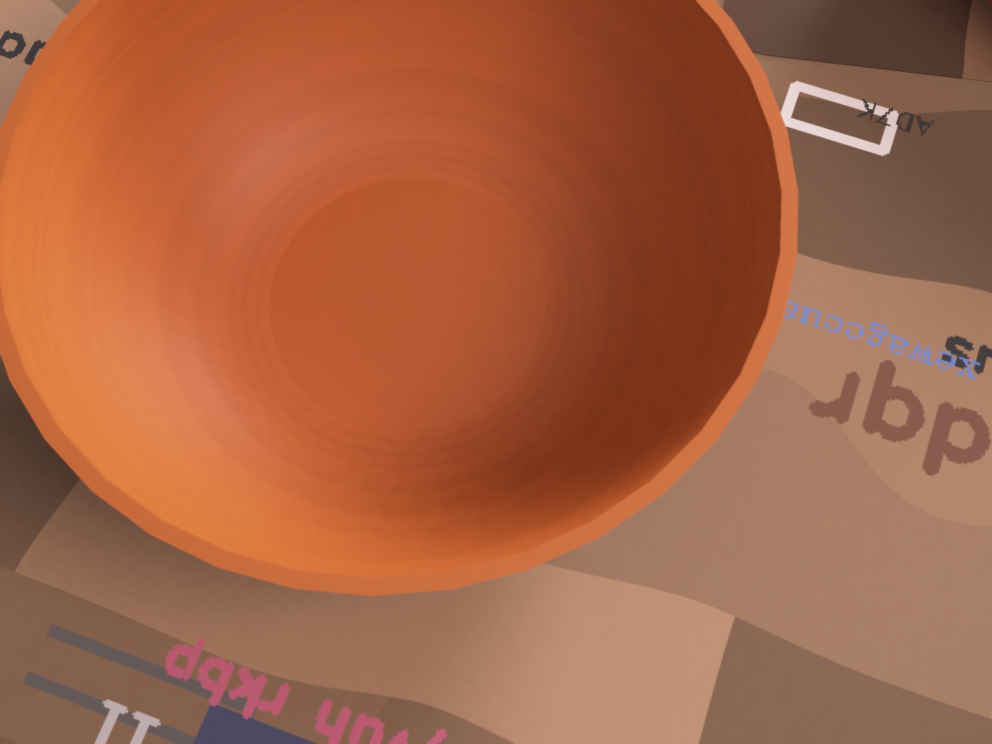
[request] From the camera, how far is the bowl at (390,271)? In cm, please. No need to be exact.
[reply] 30cm
[request] From the camera, how far is point (410,707)? In cm, please. No need to be exact.
[reply] 27cm
[request] From the camera, how far is point (26,227)? In cm, please. No need to be exact.
[reply] 26cm
[request] From the camera, how far is point (616,509)? In cm, please. No need to be exact.
[reply] 23cm
[request] From the camera, how far is point (559,29)? In cm, please. No need to be exact.
[reply] 29cm
[request] From the camera, how far is point (140,191)? In cm, please. No need to be exact.
[reply] 28cm
[request] Guess how far point (479,495) is from the lens. In cm, please. No need to be exact.
[reply] 27cm
